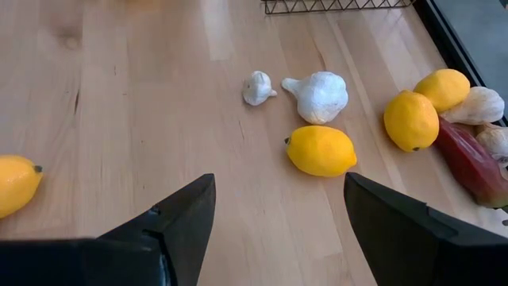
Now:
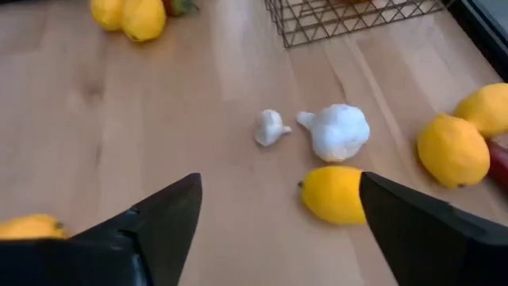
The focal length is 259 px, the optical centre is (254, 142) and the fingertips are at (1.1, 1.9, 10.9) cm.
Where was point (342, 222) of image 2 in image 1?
[320, 175]
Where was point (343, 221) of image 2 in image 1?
[321, 174]
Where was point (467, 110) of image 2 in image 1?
[425, 88]
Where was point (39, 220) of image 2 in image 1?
[19, 161]
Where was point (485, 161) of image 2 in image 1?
[435, 130]
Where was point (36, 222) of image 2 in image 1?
[17, 162]
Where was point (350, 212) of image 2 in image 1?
[330, 165]
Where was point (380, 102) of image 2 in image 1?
[354, 77]
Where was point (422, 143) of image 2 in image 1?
[388, 112]
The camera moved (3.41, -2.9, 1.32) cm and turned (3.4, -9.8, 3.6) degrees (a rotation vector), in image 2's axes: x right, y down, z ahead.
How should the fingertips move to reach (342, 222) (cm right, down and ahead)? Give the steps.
In image 1: (320, 175)
Lens distortion: small
With the camera's turn undone = (320, 175) rotated by (-3.4, 9.8, -3.6) degrees = (373, 187)
Parallax in y = 187 - 222 = -35 px
Pixels from centre = 187 - 142 = 45 px
Depth = (focal length × move down - pixels from centre × move ahead) / parallax = (259 × (-2.9) - 45 × 1.32) / (-35) = (-751.1 - 59.4) / (-35) = -810.5 / (-35) = 23.2 cm
Right of the camera = (x - centre x) × depth / focal length = (342 - 254) × 23.2 / 259 = 7.9 cm
Down from the camera = (y - centre y) × depth / focal length = (222 - 142) × 23.2 / 259 = 7.2 cm
Offset = (right, down, depth) - fingertips = (7.9, 7.2, 23.2) - (1.1, 1.9, 10.9) = (6.8, 5.3, 12.3) cm
Is that point where the fingertips would close? no
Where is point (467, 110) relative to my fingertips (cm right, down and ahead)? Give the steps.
In image 1: (425, 88)
Lens distortion: small
With the camera's turn undone = (425, 88) rotated by (-3.4, 9.8, -3.6) degrees = (491, 84)
Parallax in y = 84 - 110 = -26 px
Pixels from centre = 84 - 142 = -58 px
Depth = (focal length × move down - pixels from centre × move ahead) / parallax = (259 × (-2.9) - (-58) × 1.32) / (-26) = (-751.1 - (-76.56)) / (-26) = -674.54 / (-26) = 25.9 cm
Right of the camera ≈ 21.7 cm
Down from the camera ≈ -3.2 cm
Offset = (right, down, depth) - fingertips = (21.7, -3.2, 25.9) - (1.1, 1.9, 10.9) = (20.6, -5.1, 15.0) cm
Is that point where the fingertips would close? no
